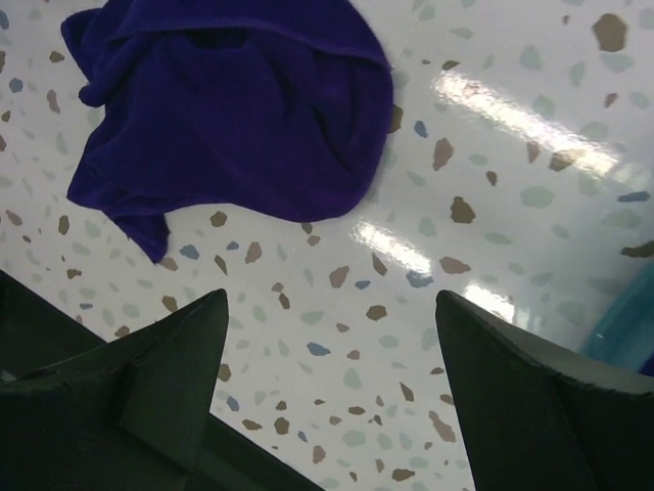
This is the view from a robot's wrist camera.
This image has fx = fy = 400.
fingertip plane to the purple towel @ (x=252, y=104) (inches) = 6.1
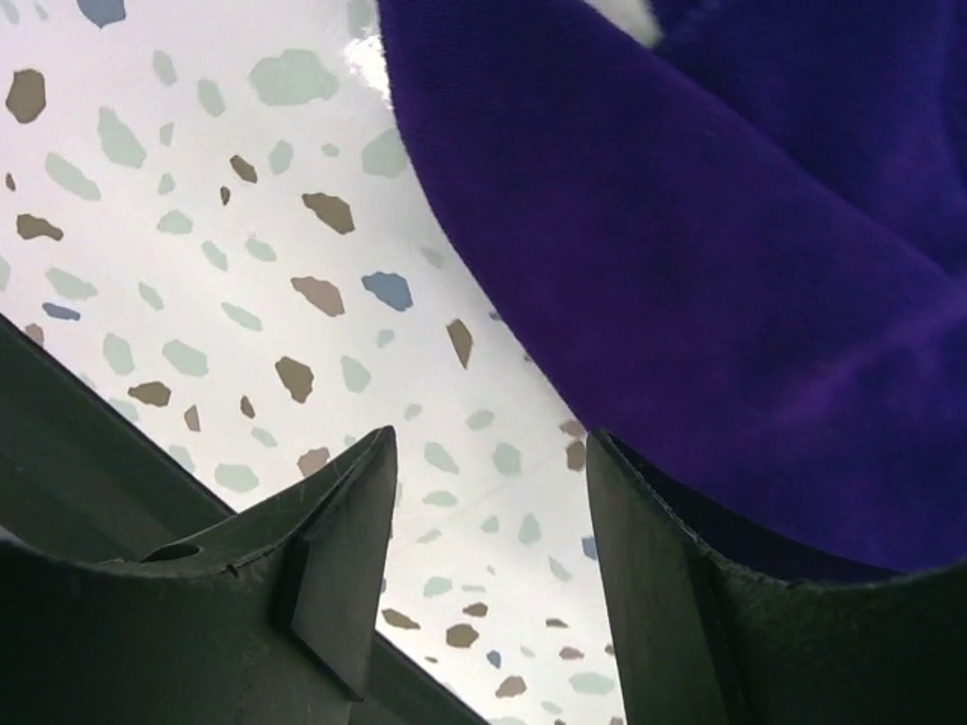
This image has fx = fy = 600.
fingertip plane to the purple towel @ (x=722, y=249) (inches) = 1.8
